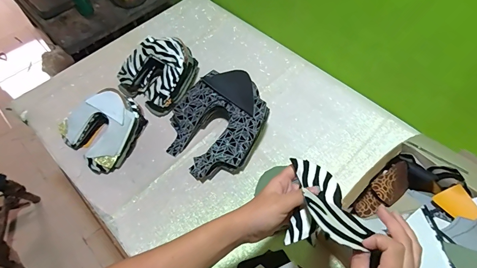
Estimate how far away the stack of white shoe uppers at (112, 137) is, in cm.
69.0
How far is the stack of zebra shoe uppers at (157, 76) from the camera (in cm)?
75.7
